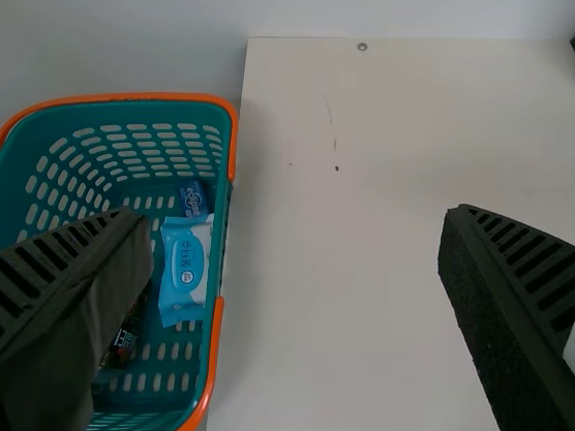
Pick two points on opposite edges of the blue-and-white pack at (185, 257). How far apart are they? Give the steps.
True size ~ 14.1 cm
Endpoints: (184, 319), (187, 218)
Apparent size = sqrt((187 - 184)**2 + (319 - 218)**2) = 101 px
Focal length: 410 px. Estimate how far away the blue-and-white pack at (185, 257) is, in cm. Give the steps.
Depth = focal length * true size / apparent size = 410 * 14.1 / 101 = 57.2 cm
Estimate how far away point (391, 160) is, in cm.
50.8
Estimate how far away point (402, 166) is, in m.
0.504
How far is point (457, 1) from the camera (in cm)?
54.7
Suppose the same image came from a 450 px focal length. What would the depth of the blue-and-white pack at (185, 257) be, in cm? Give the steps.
Depth = focal length * true size / apparent size = 450 * 14.1 / 101 = 62.8 cm
